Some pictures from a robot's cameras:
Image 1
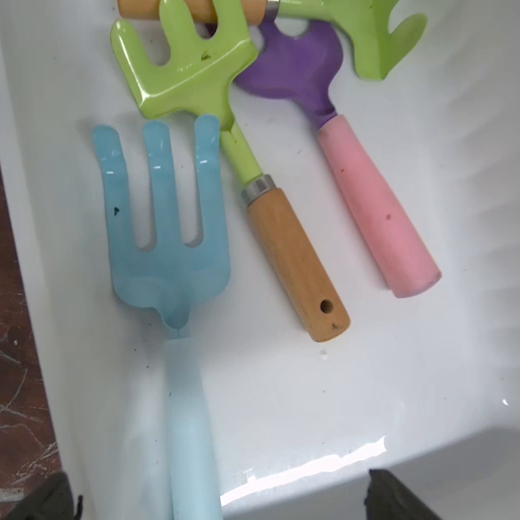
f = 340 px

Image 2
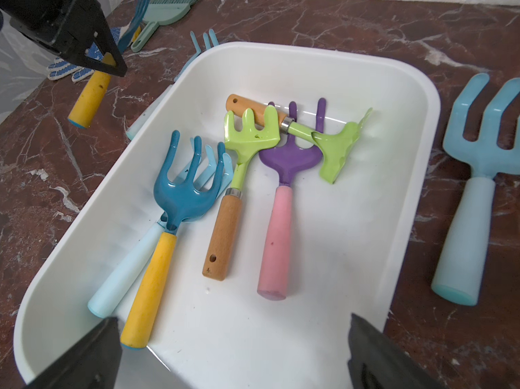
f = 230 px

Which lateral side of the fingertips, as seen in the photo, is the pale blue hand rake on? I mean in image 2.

right

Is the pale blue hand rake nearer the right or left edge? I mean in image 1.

left

